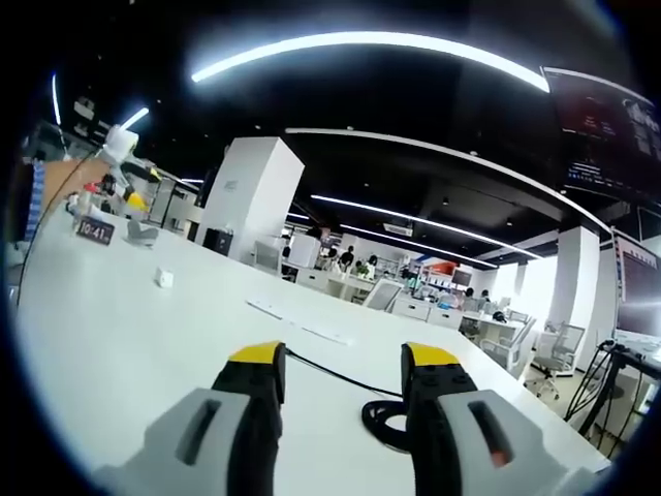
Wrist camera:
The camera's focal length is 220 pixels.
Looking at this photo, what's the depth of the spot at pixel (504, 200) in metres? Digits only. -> 3.00
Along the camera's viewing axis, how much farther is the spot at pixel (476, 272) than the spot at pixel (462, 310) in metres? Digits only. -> 1.99
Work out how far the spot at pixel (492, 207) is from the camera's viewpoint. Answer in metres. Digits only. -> 3.35
